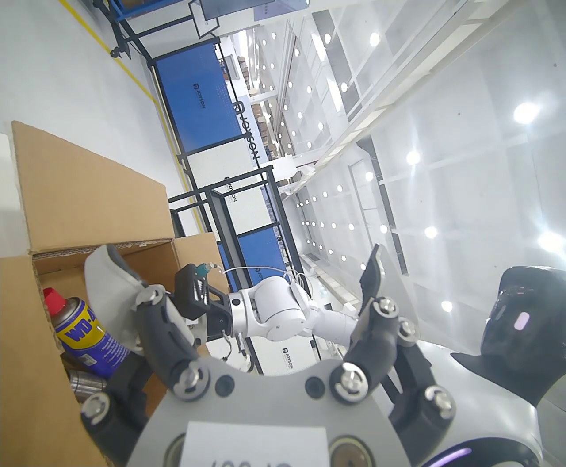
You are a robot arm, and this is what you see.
Seen from the camera, of the spot at (187,44) and the spot at (403,43) the further one is the spot at (403,43).
Looking at the spot at (216,204) and the spot at (138,18), the one further back is the spot at (138,18).
The z-distance from the camera to the spot at (213,81) is 2.99 meters.
The spot at (483,174) is at a depth of 3.62 meters.
In camera coordinates, the spot at (116,188) has a depth of 0.29 meters.
